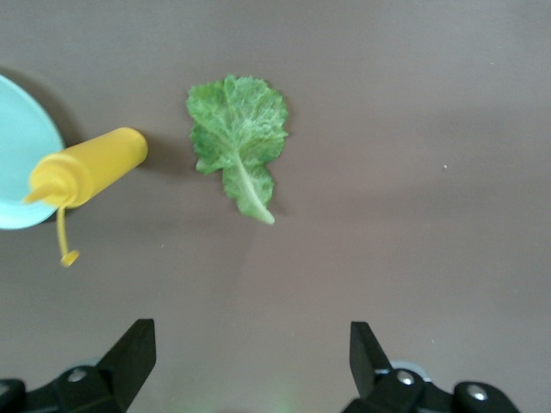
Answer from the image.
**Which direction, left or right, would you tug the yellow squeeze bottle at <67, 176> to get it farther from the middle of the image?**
left

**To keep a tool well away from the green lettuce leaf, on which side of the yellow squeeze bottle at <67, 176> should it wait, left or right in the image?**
left

